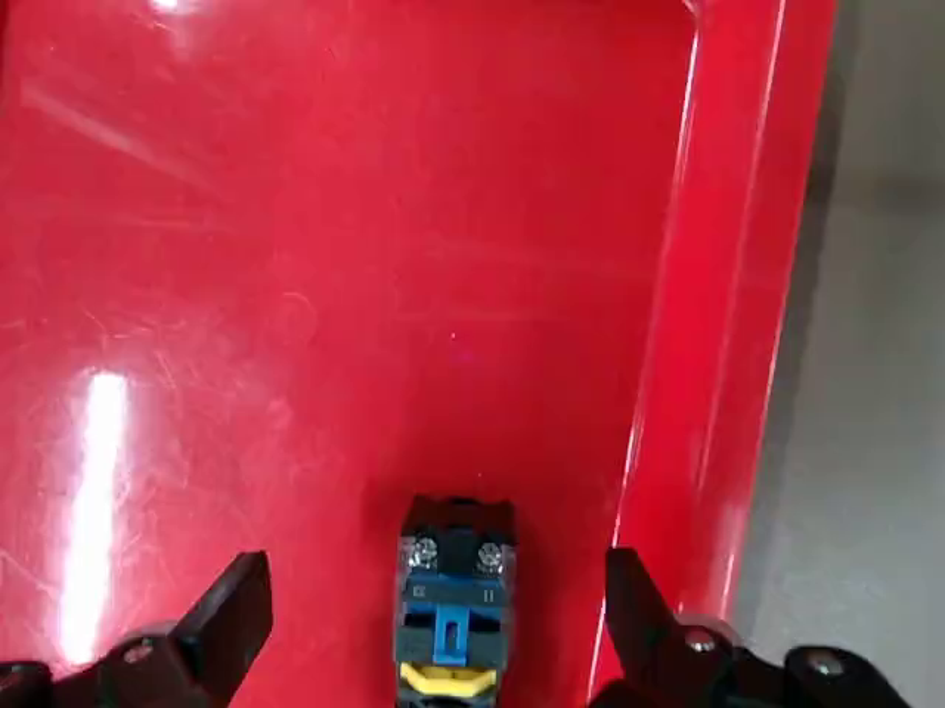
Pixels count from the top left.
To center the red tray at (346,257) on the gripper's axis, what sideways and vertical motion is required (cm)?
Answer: 3.0 left, 8.2 up
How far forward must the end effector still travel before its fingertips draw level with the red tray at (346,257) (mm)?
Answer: 27
